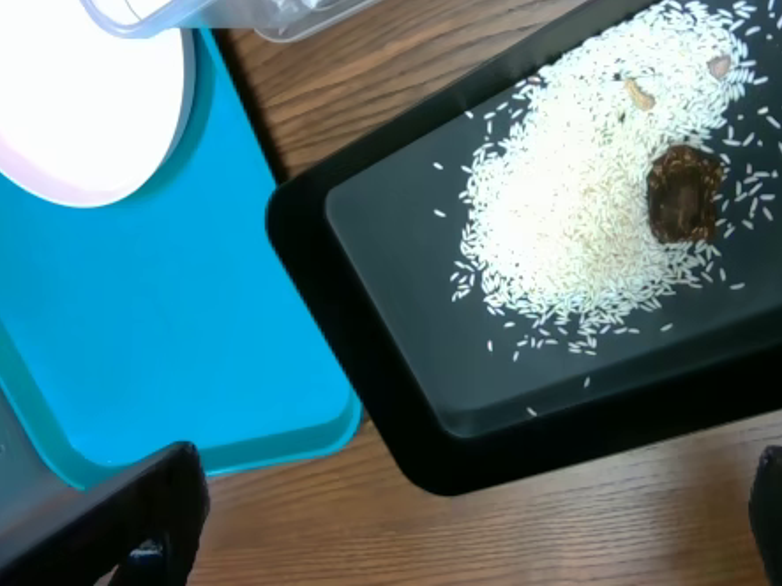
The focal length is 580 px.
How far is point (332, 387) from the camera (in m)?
0.36
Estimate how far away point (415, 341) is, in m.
0.33
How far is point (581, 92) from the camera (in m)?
0.26
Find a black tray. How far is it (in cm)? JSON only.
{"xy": [763, 304], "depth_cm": 26.8}
